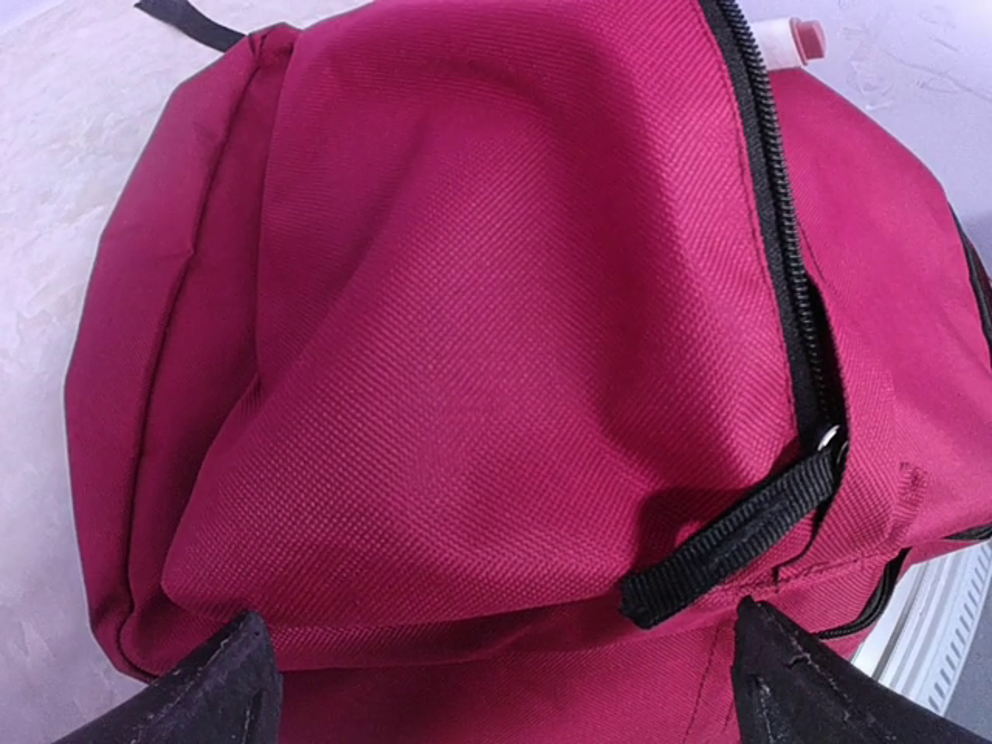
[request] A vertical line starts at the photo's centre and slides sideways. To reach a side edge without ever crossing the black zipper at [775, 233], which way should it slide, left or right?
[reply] left
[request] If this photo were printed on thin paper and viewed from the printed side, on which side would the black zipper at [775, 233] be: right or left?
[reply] right
